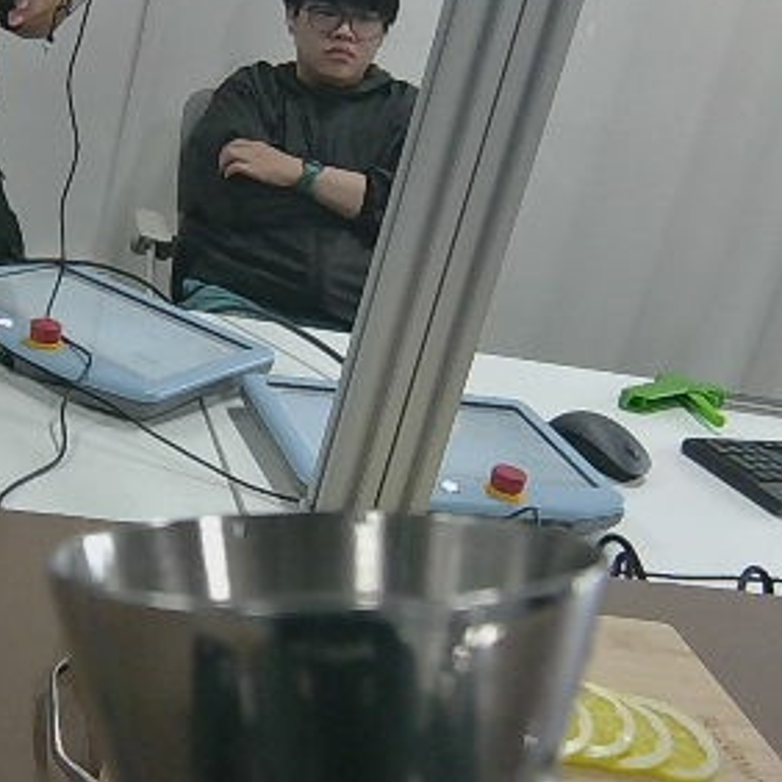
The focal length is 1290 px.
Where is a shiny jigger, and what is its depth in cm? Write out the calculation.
Pixel: (328, 697)
Opposite edges: (98, 747), (558, 747)
Apparent span = 558 − 98 = 460 px
Physical span ≈ 7.0 cm
Distance = focal length × physical span ÷ apparent span = 1290 × 7.0 ÷ 460 = 19.6 cm
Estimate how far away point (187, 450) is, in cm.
106.5
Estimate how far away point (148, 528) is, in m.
0.239
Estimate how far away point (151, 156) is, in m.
2.597
